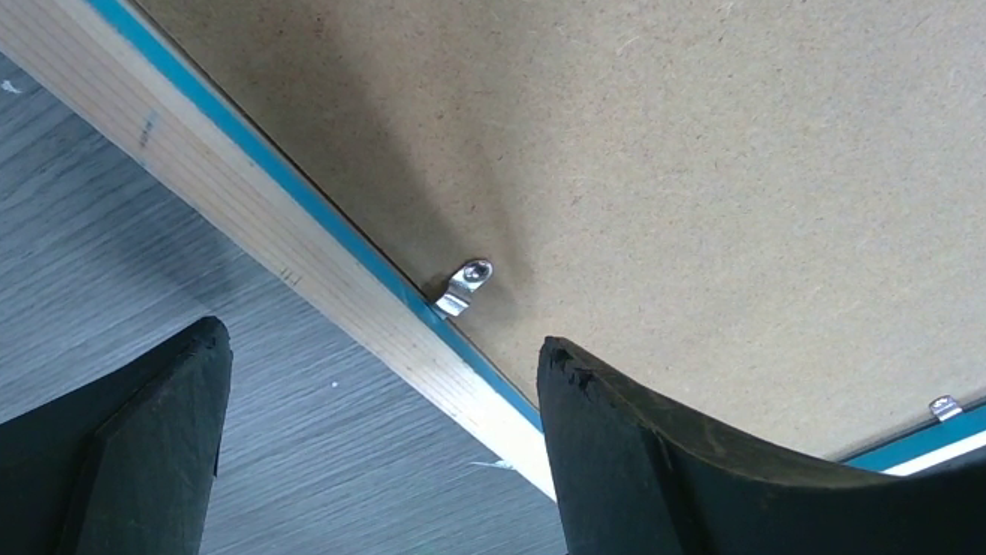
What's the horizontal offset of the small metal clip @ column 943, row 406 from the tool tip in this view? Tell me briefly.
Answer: Approximately 202 mm right.
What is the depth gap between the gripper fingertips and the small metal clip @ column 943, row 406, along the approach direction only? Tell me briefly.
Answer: The small metal clip @ column 943, row 406: 28 mm.
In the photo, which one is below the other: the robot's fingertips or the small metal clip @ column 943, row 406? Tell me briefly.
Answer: The small metal clip @ column 943, row 406 appears below the robot's fingertips in the photo.
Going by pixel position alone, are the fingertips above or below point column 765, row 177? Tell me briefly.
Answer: In the photo, the fingertips are below point column 765, row 177.
